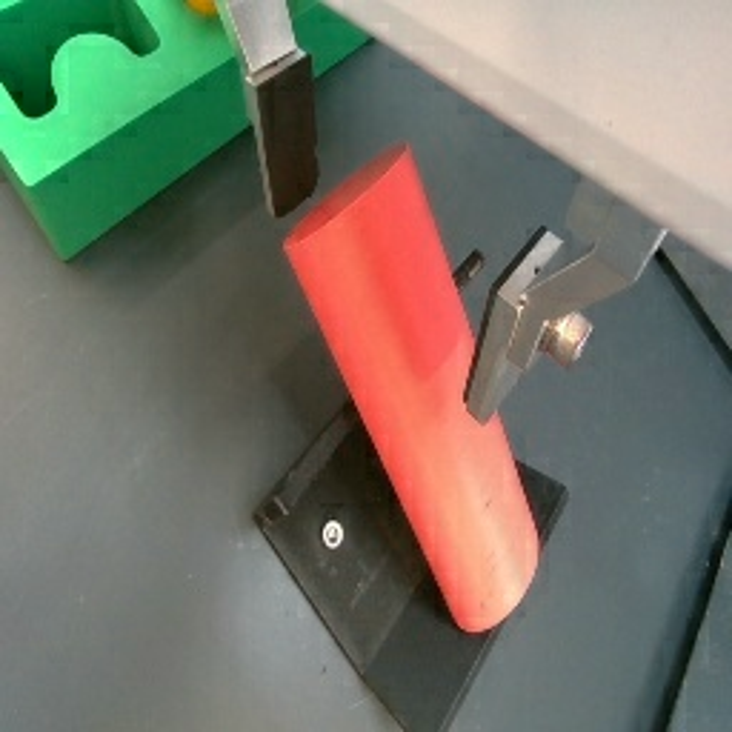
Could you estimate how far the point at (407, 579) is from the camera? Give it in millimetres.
225 millimetres
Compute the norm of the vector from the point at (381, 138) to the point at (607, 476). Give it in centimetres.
22.2 centimetres
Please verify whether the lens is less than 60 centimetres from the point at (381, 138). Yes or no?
yes
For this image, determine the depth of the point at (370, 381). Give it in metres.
0.155 metres
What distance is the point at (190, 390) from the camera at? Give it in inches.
8.6 inches
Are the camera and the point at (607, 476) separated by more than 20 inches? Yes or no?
no
